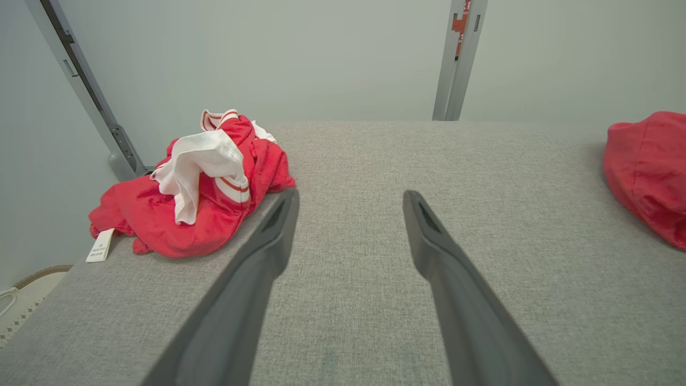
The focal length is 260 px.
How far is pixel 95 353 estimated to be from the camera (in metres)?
0.165

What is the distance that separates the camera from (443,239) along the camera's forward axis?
3.16 inches

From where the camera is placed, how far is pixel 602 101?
0.671 meters

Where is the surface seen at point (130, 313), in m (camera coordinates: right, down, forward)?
(-0.157, 0.094, 0.186)

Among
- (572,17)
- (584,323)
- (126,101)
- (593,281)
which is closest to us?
(584,323)

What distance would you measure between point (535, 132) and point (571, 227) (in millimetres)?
217

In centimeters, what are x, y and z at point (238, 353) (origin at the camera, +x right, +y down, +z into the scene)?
(-2.4, 3.9, 6.0)

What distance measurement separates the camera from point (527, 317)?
171mm

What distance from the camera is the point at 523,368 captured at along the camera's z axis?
0.161 feet

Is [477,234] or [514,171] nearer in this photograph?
[477,234]

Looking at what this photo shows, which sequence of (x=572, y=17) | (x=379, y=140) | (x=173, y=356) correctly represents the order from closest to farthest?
(x=173, y=356), (x=379, y=140), (x=572, y=17)

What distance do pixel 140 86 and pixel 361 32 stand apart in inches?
24.78

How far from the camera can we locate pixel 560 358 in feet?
0.501

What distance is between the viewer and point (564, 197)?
0.255 m

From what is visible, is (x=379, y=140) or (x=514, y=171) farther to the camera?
(x=379, y=140)

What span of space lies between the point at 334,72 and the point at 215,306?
69.1cm

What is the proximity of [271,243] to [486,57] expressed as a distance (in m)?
0.744

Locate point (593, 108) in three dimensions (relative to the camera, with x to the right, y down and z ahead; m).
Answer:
(0.681, -0.210, 0.685)

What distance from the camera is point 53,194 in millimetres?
488

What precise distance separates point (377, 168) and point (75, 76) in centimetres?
67.5

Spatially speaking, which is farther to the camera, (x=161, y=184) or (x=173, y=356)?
(x=161, y=184)

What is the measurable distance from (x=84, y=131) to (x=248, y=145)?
53.2cm

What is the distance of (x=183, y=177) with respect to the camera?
215 mm
